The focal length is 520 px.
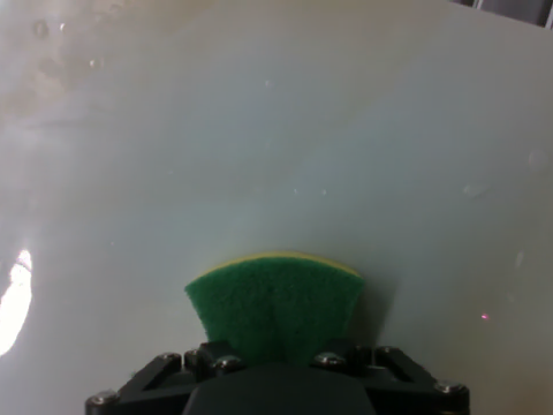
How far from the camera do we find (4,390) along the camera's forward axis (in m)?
0.262

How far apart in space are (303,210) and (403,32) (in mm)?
101

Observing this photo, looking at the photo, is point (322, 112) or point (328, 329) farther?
point (322, 112)

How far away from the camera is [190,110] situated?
257 mm

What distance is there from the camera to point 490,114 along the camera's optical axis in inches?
10.17

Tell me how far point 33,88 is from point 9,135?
0.026 meters

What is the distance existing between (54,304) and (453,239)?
201 millimetres

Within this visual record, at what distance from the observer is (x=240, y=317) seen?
17.6 centimetres

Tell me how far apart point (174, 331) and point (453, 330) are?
14.0 cm

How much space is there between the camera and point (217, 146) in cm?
25.8

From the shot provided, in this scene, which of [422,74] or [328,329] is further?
[422,74]

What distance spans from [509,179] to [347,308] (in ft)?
0.420

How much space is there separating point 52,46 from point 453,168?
8.10 inches

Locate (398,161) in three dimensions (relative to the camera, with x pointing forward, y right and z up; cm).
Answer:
(25.9, 6.1, 2.3)

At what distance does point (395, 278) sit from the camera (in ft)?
0.858

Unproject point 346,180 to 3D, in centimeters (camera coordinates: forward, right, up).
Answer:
(26.0, 3.5, 1.4)

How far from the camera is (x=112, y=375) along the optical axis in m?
0.263

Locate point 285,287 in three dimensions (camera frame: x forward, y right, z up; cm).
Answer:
(18.3, 0.3, -2.8)

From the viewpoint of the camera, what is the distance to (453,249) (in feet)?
0.856

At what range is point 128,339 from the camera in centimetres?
26.2

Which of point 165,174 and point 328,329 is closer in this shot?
point 328,329
